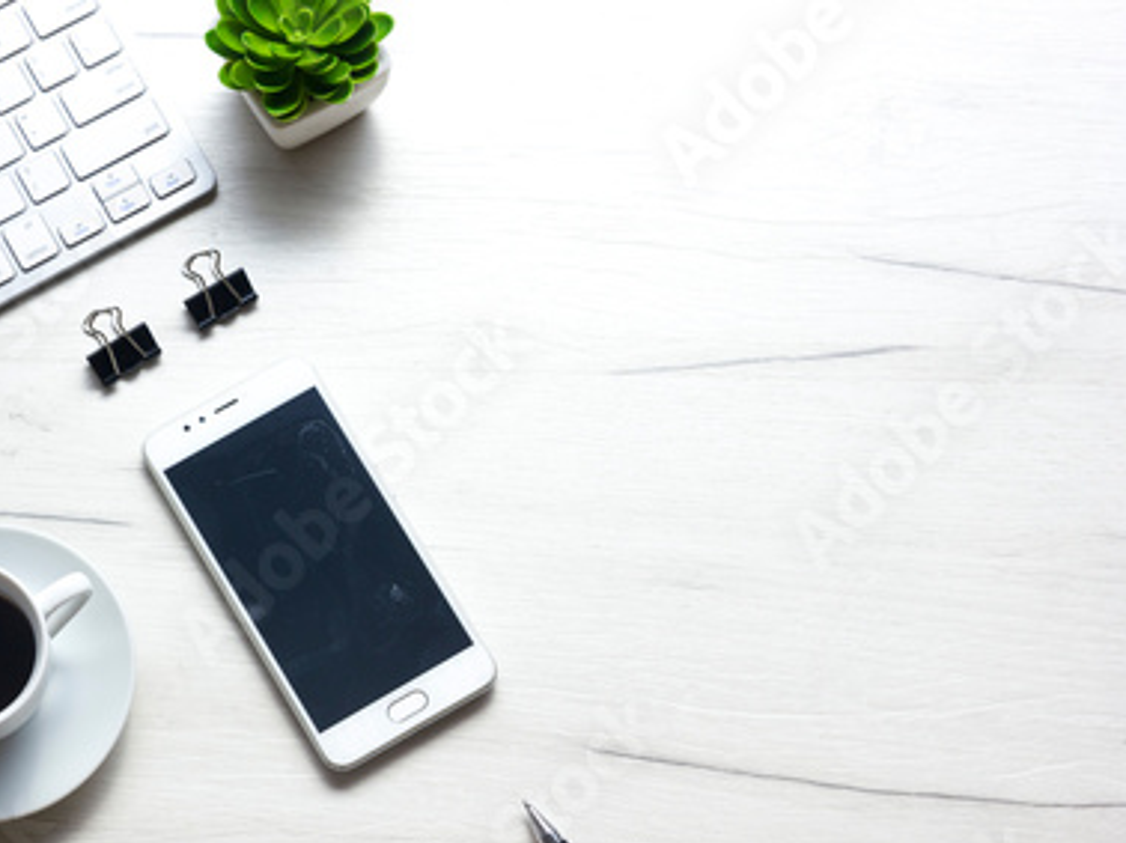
Does the white ceramic mug sit beyond the 2000 mm mark from the camera?
a) Yes
b) No
Answer:
b
Say how far the white smartphone at 317,564 is from the white saucer at 22,752.
a) 45 mm
b) 135 mm
c) 234 mm
d) 78 mm
Answer:
b
Kindly provide the distance between the white ceramic mug at 4,588 and point 647,704.
a) 1001 mm
b) 254 mm
c) 504 mm
d) 128 mm
Answer:
b
Tell me how far into the scene the white smartphone sits, measured from the camera.
a) 883 mm
b) 424 mm
Answer:
a
What distance separates point 242,165 from point 165,832?
a) 1123 mm
b) 270 mm
c) 2289 mm
d) 551 mm
Answer:
b
Does the gap between the lens and the white saucer exceed 1800 mm?
a) No
b) Yes
Answer:
a
